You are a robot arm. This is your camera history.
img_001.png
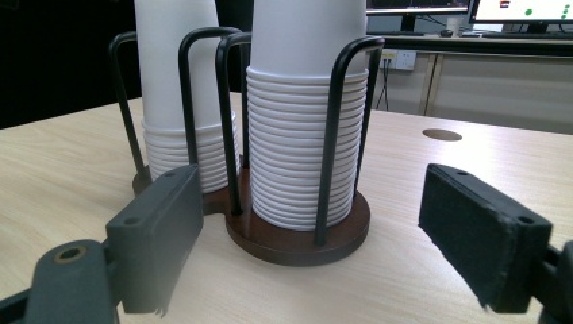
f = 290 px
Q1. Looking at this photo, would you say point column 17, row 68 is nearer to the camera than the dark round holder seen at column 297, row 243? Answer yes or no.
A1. No

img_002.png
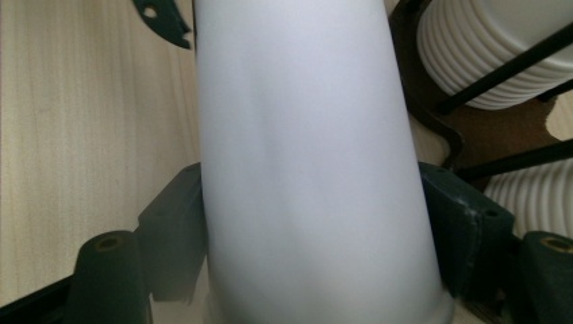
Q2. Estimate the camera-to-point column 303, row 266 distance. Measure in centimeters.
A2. 5 cm

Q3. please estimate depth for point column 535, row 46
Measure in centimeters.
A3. 11 cm

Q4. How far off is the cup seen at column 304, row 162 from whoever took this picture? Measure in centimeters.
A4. 5 cm

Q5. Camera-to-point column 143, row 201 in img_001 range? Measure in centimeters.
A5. 8 cm

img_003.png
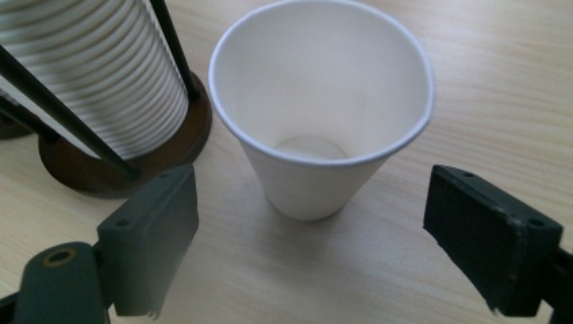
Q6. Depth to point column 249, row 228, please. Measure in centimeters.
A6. 17 cm

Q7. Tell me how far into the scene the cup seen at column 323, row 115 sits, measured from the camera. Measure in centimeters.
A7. 17 cm

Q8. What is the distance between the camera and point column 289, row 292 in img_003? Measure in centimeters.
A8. 15 cm

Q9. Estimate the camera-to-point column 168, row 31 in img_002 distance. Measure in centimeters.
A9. 7 cm

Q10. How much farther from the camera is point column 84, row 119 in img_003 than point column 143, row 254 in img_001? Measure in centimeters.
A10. 7 cm

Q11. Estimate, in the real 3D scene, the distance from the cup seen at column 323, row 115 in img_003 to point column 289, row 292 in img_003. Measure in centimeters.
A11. 10 cm

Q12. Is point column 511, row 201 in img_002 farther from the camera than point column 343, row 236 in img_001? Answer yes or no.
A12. No

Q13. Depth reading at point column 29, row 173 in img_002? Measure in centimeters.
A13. 14 cm

